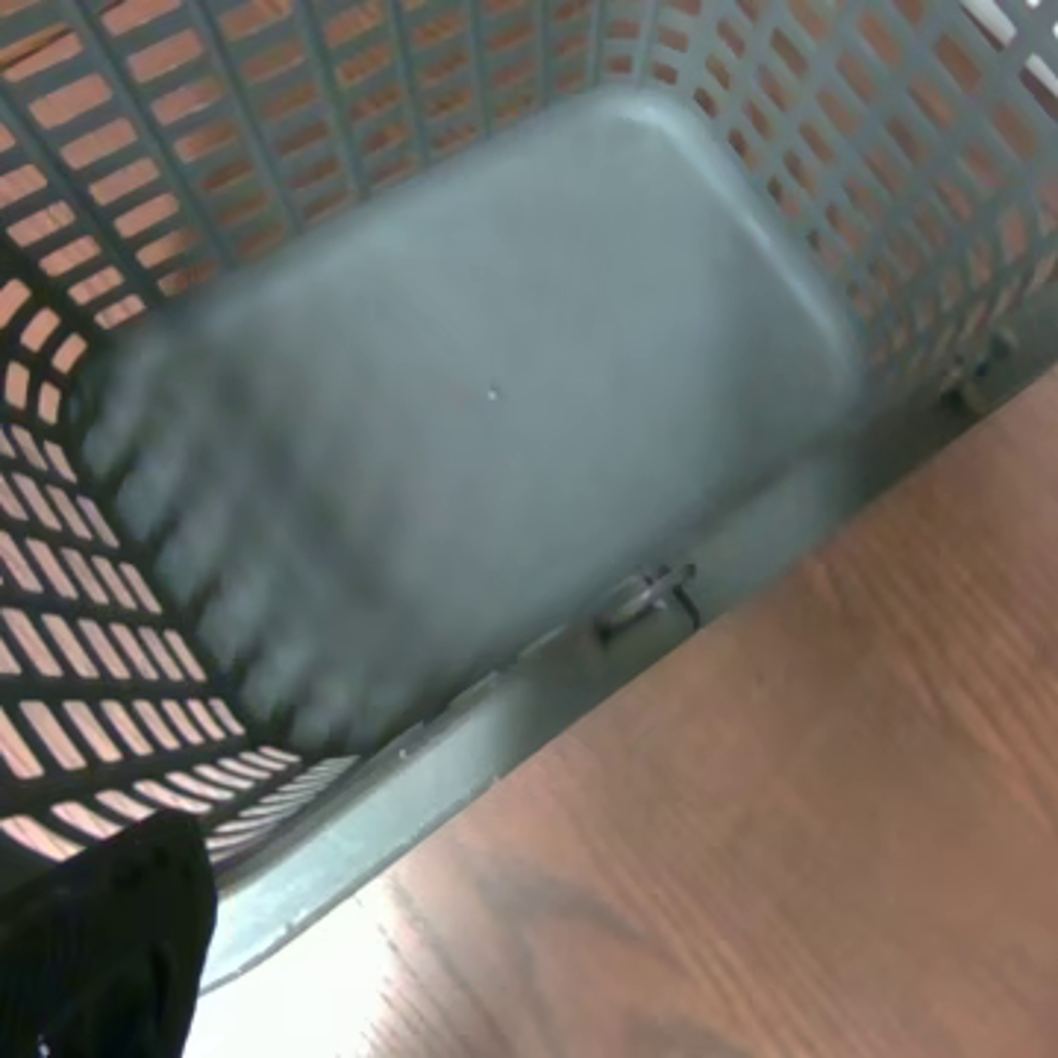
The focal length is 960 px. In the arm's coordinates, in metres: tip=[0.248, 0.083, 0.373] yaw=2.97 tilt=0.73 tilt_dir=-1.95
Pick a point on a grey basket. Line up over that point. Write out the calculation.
Grey basket: pixel (224, 553)
Going straight down, the gripper lands at: (515, 794)
Error right in the picture ~ -0.144 m
Error up in the picture ~ 0.111 m
Picture right, in the arm's axes = (cos(yaw), sin(yaw)) = (cos(2.97), sin(2.97)) = (-0.985, 0.171)
Picture up, in the arm's axes = (-sin(yaw), cos(yaw)) = (-0.171, -0.985)
Move = error right * picture right + error up * picture up = -0.144 * (-0.985, 0.171) + 0.111 * (-0.171, -0.985) = (0.123, -0.134) m
Target = tip + move = (0.248, 0.083) + (0.123, -0.134) = (0.371, -0.051) m
Distance to move = sqrt(0.123**2 + (-0.134)**2) = 0.182 m
Lined up before the move (within 0.02 m)? 0.182 >= 0.02, so no
